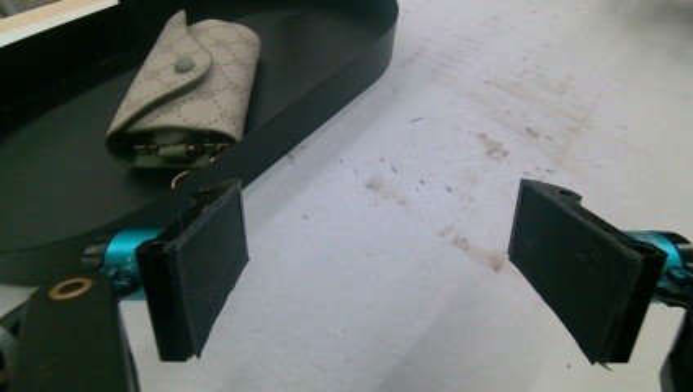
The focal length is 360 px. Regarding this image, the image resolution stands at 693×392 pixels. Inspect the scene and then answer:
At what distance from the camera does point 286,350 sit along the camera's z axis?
0.444 ft

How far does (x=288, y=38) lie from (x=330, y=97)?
0.094 m

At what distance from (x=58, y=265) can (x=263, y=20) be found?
9.01 inches

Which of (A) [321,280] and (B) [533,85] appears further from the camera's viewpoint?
(B) [533,85]

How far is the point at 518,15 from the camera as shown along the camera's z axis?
0.316 metres

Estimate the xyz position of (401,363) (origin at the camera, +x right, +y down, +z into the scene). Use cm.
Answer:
(2.1, 6.3, 13.4)

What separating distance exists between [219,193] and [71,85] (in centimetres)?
19.6

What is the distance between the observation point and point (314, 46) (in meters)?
0.262

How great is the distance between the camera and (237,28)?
8.79 inches

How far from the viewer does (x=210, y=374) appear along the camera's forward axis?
12.9 cm

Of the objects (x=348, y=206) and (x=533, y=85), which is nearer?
(x=348, y=206)

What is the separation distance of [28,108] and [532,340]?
29.0 cm

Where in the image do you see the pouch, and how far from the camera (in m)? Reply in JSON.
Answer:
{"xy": [185, 90], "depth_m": 0.180}

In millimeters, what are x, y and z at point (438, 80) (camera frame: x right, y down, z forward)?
(64, -81, 247)

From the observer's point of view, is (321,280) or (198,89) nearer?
(321,280)

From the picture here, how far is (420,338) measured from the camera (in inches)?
5.49

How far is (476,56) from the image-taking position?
0.270 meters

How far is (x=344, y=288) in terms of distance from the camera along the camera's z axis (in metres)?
0.151
